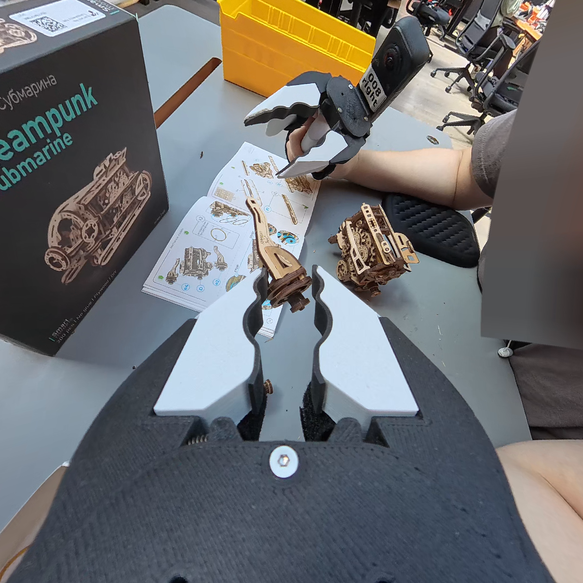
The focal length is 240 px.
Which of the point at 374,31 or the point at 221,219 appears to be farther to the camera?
the point at 374,31

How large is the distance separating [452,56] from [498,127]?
18.503 ft

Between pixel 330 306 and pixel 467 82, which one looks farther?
pixel 467 82

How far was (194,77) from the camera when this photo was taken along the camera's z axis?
44.9 cm

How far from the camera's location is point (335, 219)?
1.245 ft

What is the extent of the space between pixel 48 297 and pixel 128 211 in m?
0.095

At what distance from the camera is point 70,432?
0.184 meters

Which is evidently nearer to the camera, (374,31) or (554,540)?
(554,540)

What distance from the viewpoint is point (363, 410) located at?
0.063 meters

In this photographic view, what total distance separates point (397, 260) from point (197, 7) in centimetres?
352.8

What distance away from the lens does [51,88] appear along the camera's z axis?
125mm

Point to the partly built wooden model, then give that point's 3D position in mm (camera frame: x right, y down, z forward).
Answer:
(372,249), at (90, -47, 272)

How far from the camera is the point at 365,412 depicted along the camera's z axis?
0.207 feet

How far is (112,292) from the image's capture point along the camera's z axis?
238mm

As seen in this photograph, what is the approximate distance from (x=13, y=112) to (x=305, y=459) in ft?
0.614

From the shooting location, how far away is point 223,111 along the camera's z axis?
1.396 feet

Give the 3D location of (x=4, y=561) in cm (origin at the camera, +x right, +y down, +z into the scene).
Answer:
(-17.2, 16.2, 14.7)

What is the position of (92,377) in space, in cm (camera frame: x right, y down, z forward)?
(-16.5, 7.1, 20.3)
